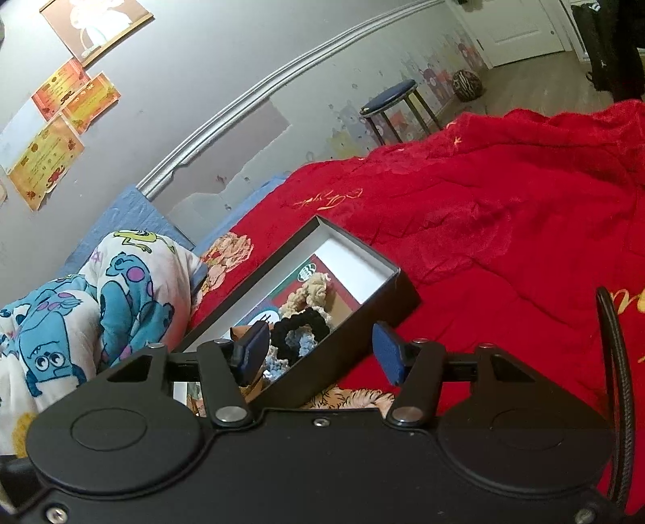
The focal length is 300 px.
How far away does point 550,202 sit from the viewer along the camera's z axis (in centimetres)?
19.2

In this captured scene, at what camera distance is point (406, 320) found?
23.7 cm

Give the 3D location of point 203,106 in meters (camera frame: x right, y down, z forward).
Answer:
(-0.525, -0.656, 1.151)

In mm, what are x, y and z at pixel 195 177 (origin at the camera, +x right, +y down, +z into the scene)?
(-541, -329, 1185)

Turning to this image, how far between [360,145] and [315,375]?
1489mm

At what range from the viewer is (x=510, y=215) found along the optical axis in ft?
0.730

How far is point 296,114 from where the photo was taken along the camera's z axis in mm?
1352

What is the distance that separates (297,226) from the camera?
1.745 ft

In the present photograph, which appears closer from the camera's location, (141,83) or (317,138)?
(141,83)

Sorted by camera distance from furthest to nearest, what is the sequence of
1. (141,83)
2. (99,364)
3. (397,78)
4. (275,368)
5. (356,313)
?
(397,78)
(141,83)
(99,364)
(275,368)
(356,313)

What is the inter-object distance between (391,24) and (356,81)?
63.7 cm

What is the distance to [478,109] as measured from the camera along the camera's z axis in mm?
1605

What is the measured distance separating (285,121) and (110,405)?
1.452 meters

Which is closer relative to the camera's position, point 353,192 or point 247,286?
point 247,286

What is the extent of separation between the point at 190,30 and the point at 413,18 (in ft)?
5.144

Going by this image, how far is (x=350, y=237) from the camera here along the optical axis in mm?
331

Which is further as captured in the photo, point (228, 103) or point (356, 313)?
point (228, 103)

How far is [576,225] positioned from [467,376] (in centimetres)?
18.4

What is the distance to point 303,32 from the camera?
4.254 feet

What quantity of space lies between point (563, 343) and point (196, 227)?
129.5 centimetres

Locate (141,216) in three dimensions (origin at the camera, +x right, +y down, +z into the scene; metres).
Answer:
(-0.750, -0.158, 1.088)

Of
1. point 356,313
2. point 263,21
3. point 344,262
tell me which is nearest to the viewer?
point 356,313

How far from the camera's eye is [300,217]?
558 millimetres
